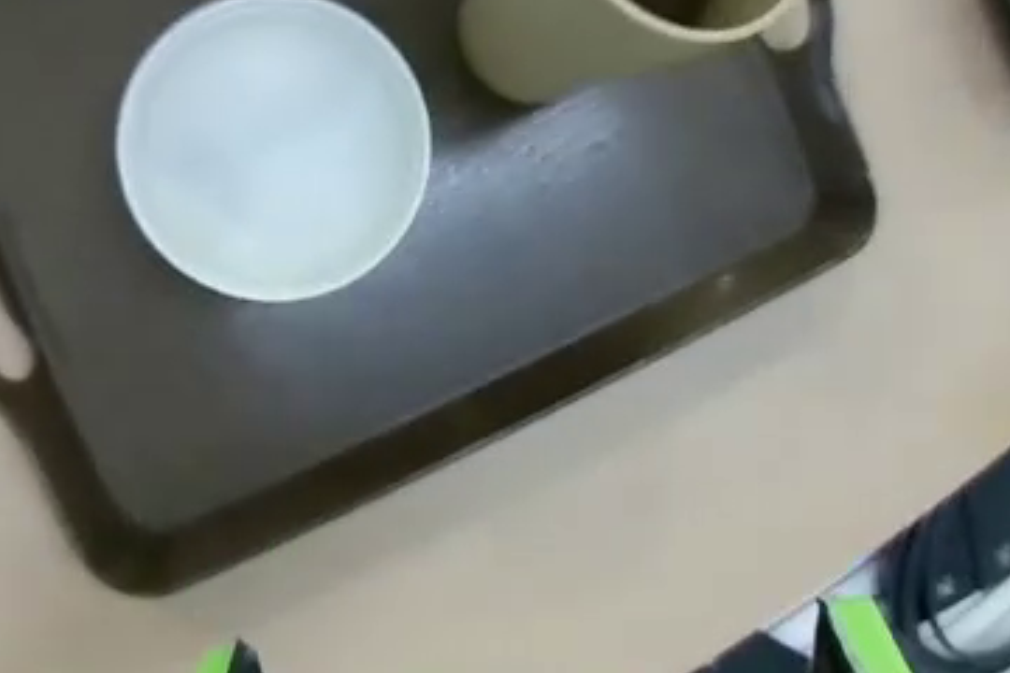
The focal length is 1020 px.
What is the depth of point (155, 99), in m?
0.389
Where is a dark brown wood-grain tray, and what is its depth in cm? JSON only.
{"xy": [596, 228], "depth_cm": 46.8}
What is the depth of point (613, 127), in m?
0.473
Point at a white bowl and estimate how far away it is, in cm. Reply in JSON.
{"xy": [273, 133], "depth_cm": 39.9}
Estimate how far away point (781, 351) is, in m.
0.513
